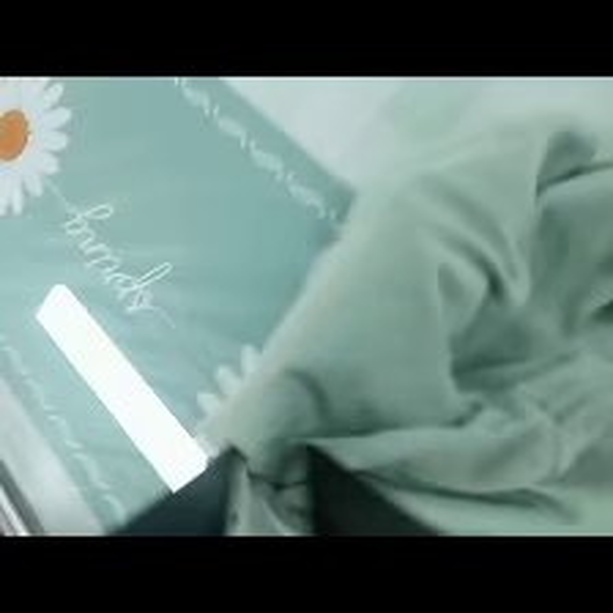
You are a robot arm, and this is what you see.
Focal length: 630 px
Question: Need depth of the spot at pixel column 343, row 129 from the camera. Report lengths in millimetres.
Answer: about 344 millimetres

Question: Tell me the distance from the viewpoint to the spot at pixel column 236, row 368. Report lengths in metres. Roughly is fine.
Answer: about 0.37 metres

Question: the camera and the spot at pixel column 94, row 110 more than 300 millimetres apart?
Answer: yes

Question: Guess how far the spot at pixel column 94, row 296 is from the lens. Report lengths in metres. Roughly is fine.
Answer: about 0.43 metres

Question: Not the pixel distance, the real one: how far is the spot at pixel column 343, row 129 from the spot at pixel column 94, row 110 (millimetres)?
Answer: about 199 millimetres

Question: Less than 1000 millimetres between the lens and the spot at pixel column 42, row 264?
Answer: yes

